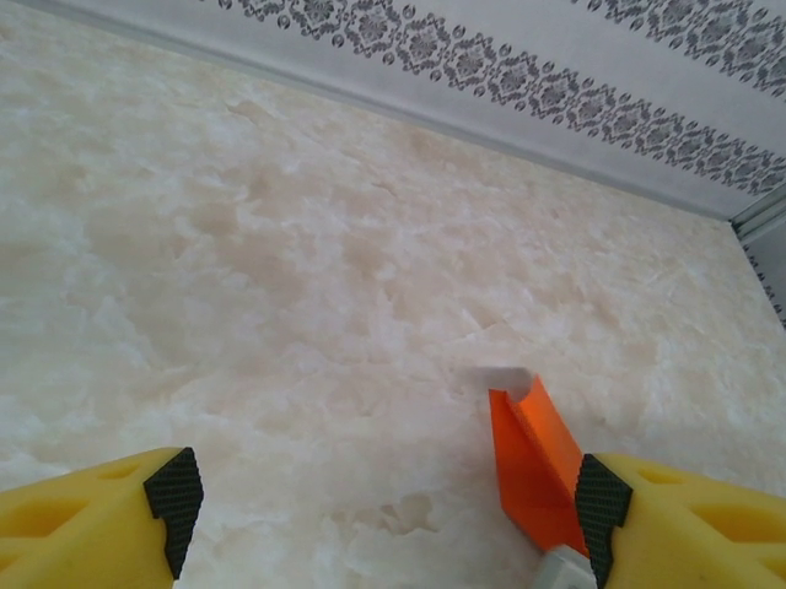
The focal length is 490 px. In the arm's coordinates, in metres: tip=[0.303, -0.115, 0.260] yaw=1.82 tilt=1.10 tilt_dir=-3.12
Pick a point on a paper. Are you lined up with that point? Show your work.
Paper: pixel (534, 460)
Spot straight below the gripper: (219, 570)
Offset right in the image ≈ 0.220 m
Offset up in the image ≈ 0.081 m
Image right, in the arm's axes = (cos(yaw), sin(yaw)) = (cos(1.82), sin(1.82)) = (-0.247, 0.969)
Image up, in the arm's axes = (-sin(yaw), cos(yaw)) = (-0.969, -0.247)
Move = offset right · image right + offset up · image up = 0.220 · (-0.247, 0.969) + 0.081 · (-0.969, -0.247) = (-0.133, 0.193) m
Goal = tip + move = (0.303, -0.115) + (-0.133, 0.193) = (0.170, 0.078) m
Distance to move = √((-0.133)² + 0.193²) = 0.234 m
Lined up (within 0.02 m)? 0.234 ≥ 0.02, so no
